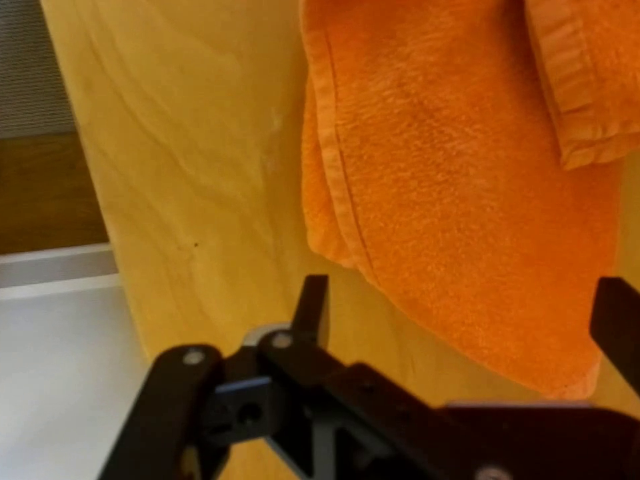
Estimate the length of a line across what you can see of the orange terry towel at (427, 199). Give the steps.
True size: about 13.5 cm
Opposite edges: (303, 199), (617, 199)
Apparent size = 617 - 303 = 314 px
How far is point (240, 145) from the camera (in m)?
0.20
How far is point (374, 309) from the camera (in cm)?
22.4
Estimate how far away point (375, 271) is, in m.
0.20
